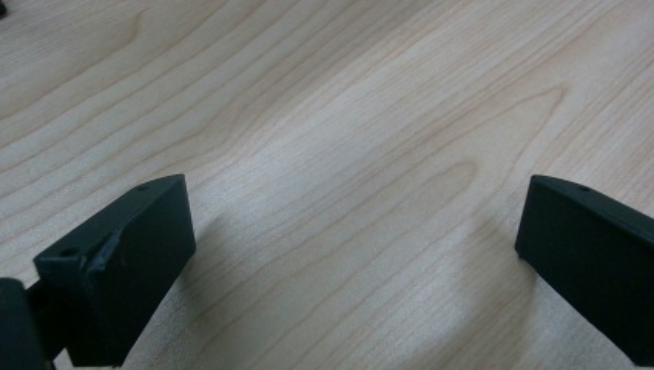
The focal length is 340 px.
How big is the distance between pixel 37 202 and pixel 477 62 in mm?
220

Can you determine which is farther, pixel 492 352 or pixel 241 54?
pixel 241 54

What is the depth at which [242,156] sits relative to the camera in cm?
15.5

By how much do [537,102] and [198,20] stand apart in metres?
0.187

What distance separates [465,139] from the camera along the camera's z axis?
153 mm

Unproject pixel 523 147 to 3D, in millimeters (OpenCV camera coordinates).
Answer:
(89, -17, 151)

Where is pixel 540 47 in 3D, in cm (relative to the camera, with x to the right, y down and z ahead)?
(11.3, -7.3, 17.6)

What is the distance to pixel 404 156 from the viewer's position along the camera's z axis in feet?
0.492

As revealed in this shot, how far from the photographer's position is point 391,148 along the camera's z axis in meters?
0.152

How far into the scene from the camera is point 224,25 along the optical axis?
189 millimetres

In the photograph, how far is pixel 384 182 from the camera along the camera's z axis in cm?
14.5

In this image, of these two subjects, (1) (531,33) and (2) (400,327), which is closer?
(2) (400,327)

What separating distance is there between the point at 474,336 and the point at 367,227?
0.181ft

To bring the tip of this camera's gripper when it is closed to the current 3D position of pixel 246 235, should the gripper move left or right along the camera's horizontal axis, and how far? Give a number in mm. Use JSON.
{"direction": "left", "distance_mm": 43}

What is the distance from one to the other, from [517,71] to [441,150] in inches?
2.53

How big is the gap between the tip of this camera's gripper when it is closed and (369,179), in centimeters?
3.5

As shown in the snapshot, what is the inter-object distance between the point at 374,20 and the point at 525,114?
3.74 inches

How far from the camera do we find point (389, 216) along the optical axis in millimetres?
140

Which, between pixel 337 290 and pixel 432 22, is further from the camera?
pixel 432 22

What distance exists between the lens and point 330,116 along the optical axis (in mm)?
160

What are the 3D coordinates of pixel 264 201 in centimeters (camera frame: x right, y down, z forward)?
(-2.7, 0.7, 14.4)

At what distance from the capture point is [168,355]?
4.82 inches

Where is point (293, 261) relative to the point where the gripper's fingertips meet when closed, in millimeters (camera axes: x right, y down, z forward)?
(-23, 23, 21)

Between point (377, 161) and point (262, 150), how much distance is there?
5.2 cm

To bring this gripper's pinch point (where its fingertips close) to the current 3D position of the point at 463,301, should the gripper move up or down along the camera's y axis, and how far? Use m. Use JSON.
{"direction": "down", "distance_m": 0.036}
